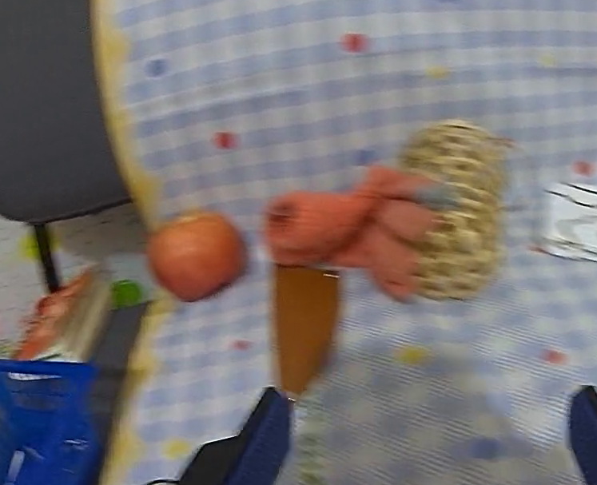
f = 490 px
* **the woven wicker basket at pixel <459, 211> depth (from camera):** 297 mm
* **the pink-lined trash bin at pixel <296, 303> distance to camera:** not visible
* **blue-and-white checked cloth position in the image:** <390, 30>
